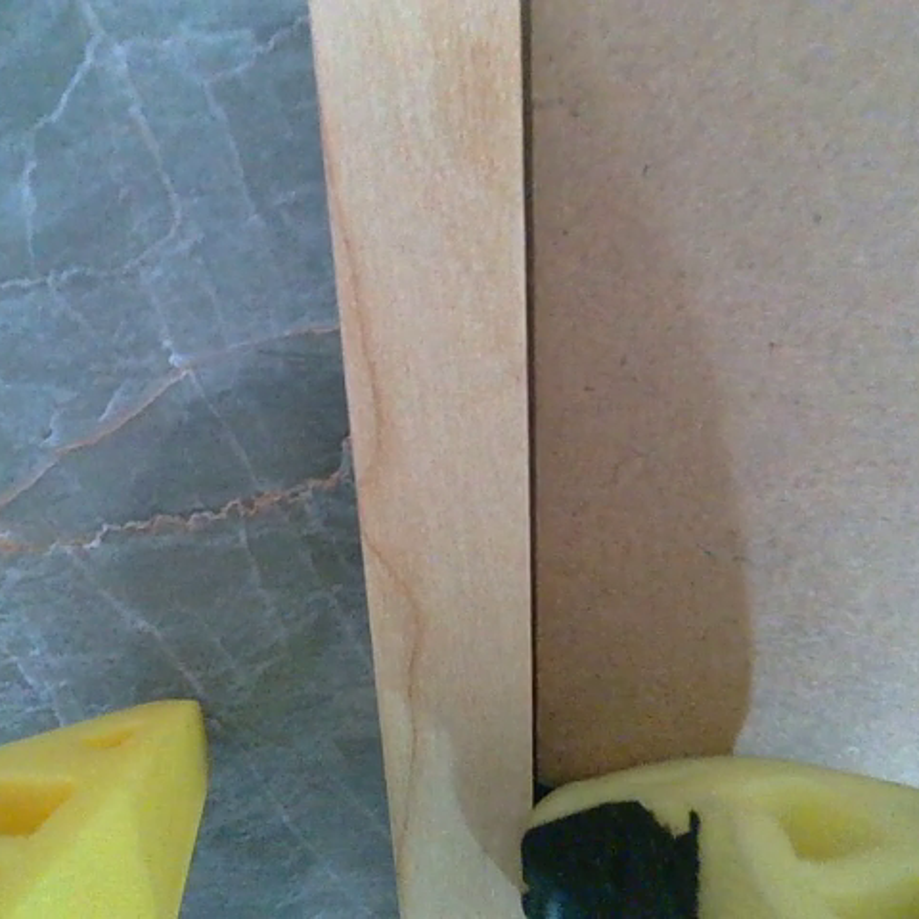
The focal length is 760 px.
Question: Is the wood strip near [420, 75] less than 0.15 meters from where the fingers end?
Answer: Yes.

